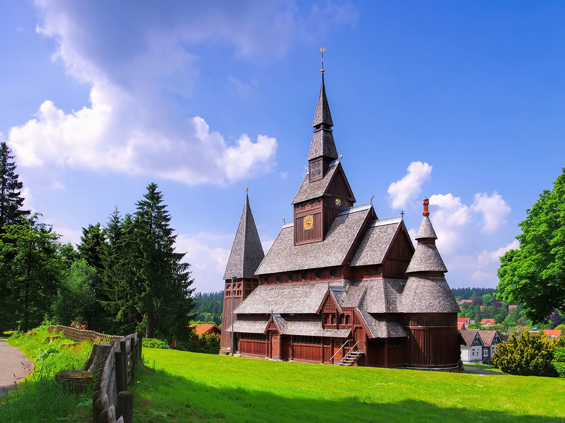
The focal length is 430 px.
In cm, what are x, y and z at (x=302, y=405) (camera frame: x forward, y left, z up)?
(1461, -66, -655)

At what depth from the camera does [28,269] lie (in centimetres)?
4106

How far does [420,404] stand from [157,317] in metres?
33.3

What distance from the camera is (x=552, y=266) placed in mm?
29109

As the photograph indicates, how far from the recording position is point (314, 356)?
116 feet

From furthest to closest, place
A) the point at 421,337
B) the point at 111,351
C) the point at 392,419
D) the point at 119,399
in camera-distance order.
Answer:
the point at 421,337 → the point at 392,419 → the point at 111,351 → the point at 119,399

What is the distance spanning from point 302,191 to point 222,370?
1016 inches

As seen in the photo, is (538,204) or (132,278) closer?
(538,204)

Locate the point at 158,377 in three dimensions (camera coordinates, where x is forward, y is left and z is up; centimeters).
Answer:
(1542, 439, -589)

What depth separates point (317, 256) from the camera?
4066cm

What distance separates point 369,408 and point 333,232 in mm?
26319

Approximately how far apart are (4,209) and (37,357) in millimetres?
42138

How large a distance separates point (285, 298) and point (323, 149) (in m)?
15.6

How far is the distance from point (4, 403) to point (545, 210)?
33.7 m

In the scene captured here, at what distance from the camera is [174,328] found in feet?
144

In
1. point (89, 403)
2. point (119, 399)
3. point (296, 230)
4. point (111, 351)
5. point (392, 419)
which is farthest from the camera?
point (296, 230)

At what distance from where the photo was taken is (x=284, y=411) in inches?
531

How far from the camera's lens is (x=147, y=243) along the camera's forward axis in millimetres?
44062

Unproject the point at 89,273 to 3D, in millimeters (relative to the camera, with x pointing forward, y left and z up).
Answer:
(50062, 22272, -7135)

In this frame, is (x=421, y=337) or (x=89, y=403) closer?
(x=89, y=403)

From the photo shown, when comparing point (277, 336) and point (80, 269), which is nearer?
point (277, 336)

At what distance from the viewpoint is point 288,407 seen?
1406 cm

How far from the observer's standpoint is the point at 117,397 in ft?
22.6
